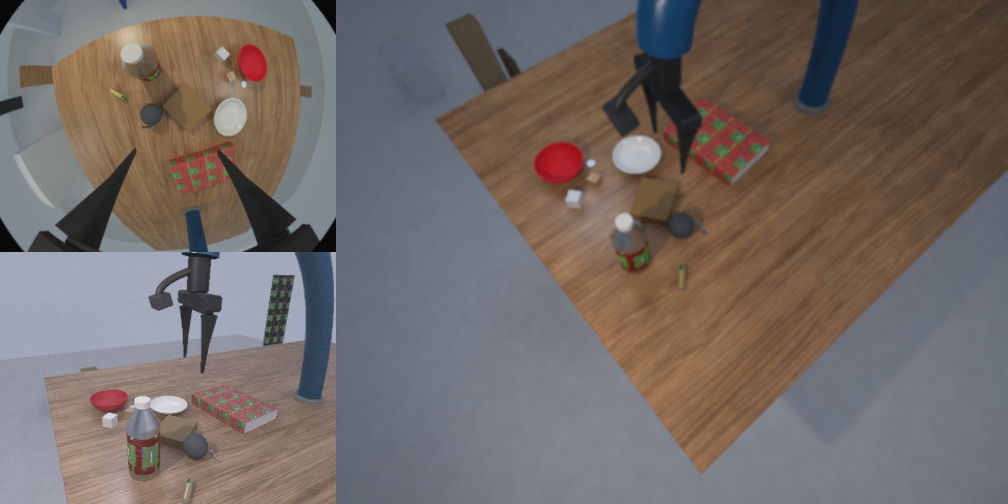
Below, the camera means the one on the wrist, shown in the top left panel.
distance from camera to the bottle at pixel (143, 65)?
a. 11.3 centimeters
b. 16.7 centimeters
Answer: b
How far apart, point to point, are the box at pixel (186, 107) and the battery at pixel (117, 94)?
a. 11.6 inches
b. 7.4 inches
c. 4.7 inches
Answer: b
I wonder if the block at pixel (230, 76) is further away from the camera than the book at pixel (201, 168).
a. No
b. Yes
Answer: a
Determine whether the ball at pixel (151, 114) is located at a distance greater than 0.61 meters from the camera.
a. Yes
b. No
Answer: b
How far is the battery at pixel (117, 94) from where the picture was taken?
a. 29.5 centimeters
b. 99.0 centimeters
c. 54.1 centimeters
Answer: a
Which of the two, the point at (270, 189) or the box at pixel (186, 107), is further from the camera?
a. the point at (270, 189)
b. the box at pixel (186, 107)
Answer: a
